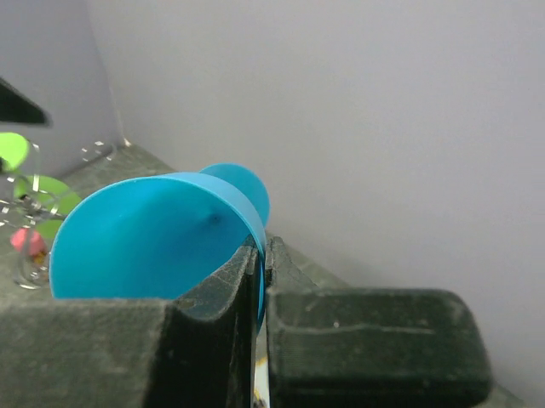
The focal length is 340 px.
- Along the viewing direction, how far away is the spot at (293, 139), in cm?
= 60.3
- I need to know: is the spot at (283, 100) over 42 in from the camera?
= Nope
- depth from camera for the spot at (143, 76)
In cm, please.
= 76.2
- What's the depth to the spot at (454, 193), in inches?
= 18.5
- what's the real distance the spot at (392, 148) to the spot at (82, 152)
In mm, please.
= 804
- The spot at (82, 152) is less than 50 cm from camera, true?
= Nope
